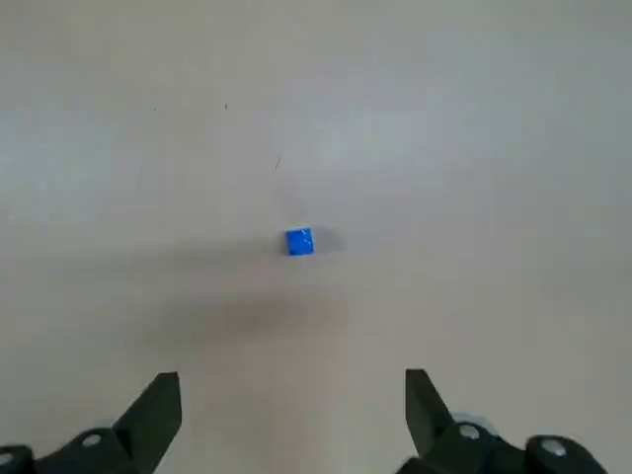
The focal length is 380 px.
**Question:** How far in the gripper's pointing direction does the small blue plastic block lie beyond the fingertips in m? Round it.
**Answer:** ~0.33 m

